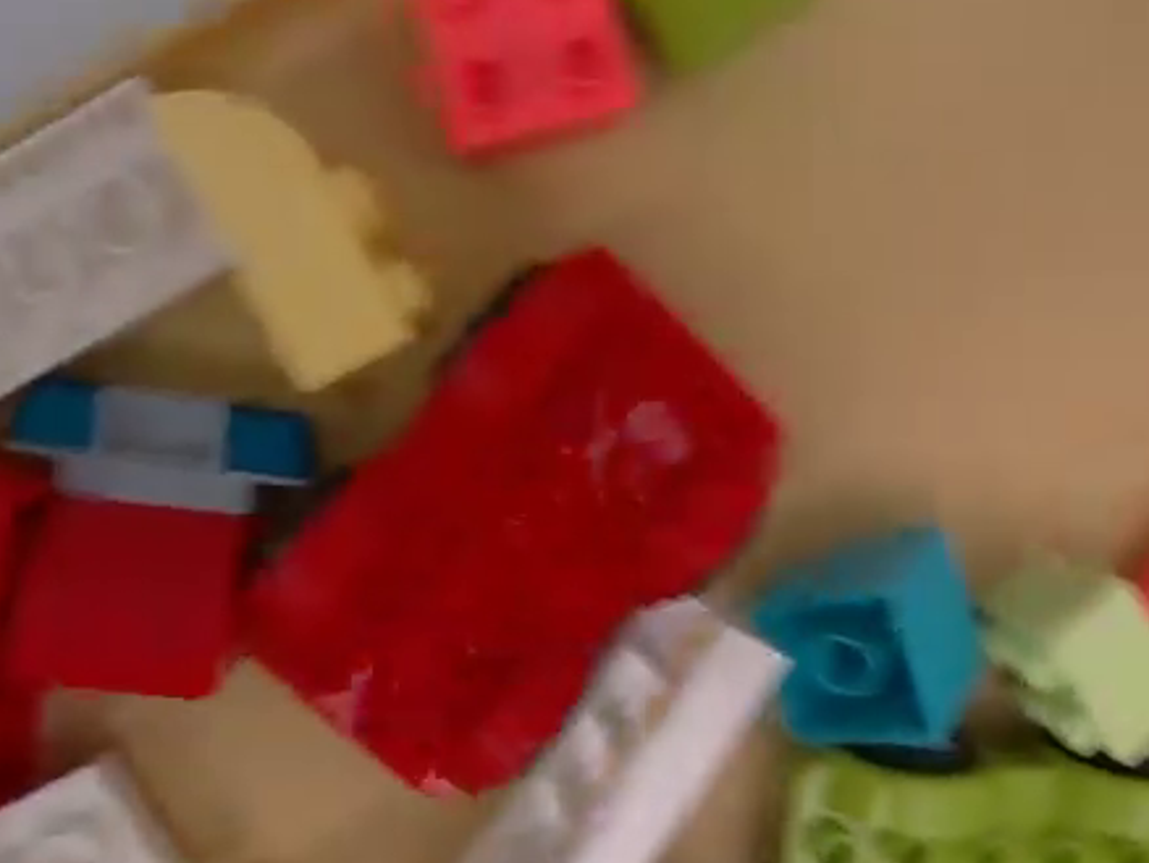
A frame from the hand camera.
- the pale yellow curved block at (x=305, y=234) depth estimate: 0.16 meters
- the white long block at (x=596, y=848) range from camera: 0.19 meters
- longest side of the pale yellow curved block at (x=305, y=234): 0.05 meters
